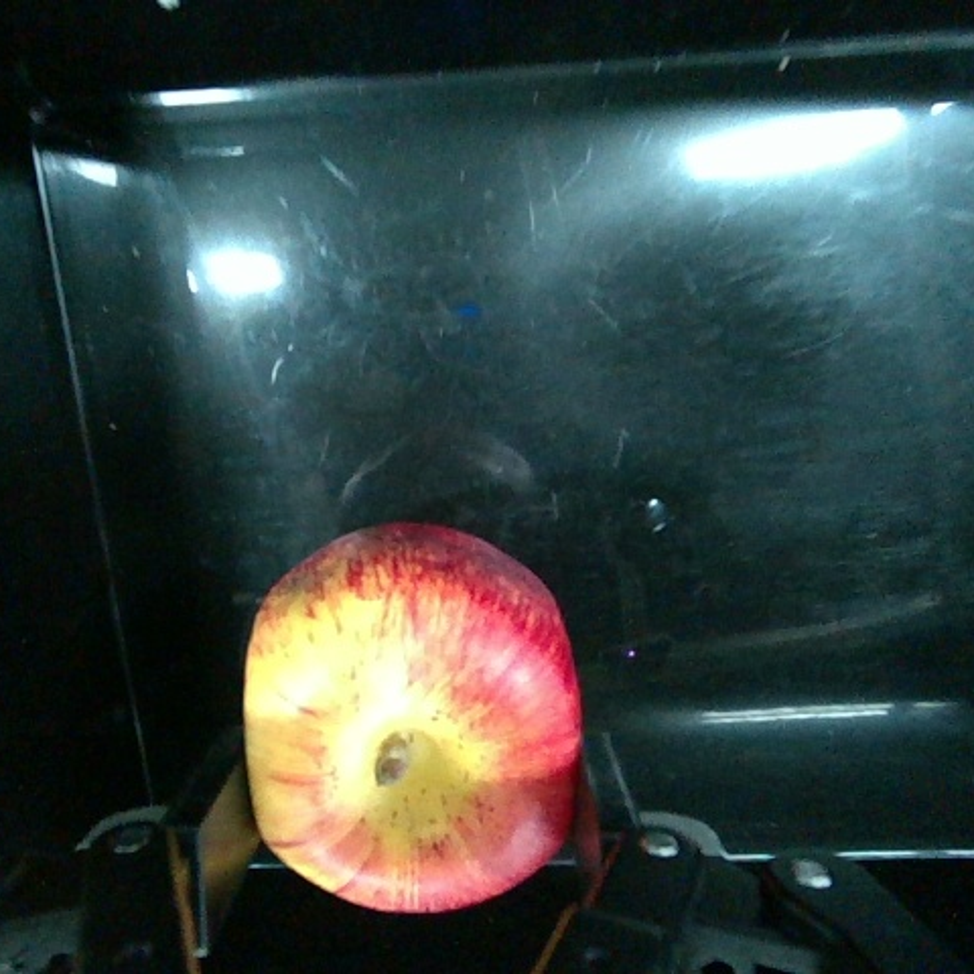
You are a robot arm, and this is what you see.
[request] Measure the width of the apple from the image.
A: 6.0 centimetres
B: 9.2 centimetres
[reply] A
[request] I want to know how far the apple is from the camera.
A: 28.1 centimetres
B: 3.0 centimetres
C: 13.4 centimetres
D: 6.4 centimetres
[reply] C
